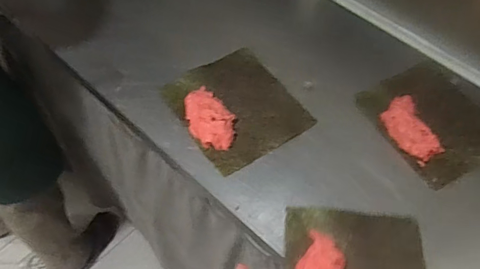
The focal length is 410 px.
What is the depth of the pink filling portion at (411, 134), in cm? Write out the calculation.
Opposite edges: (390, 101), (429, 160)
True size ≈ 11.0 cm
Apparent size = √((429 - 390)² + (160 - 101)²) = 71 px
Distance = focal length × true size / apparent size = 410 × 11.0 / 71 = 63.5 cm
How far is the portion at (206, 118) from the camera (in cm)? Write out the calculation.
Opposite edges: (204, 86), (204, 147)
True size ≈ 9.5 cm
Apparent size = 147 - 86 = 61 px
Distance = focal length × true size / apparent size = 410 × 9.5 / 61 = 63.9 cm
